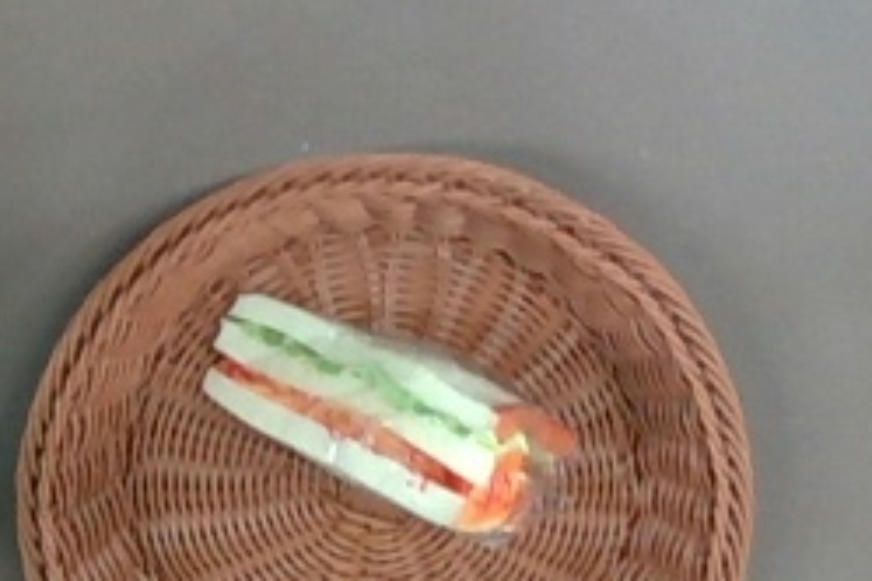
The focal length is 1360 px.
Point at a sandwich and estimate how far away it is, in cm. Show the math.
Pixel: (383, 407)
Edge pixels: (345, 476), (414, 347)
Apparent size = √((414 - 345)² + (476 - 347)²) = 146 px
Actual size ≈ 5.4 cm
Distance = focal length · actual size / apparent size = 1360 · 5.4 / 146 = 50.3 cm
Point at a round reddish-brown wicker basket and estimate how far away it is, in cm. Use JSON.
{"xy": [152, 572], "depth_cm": 58.8}
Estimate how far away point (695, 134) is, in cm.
57.5
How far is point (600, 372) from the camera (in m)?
0.579
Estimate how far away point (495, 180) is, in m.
0.520
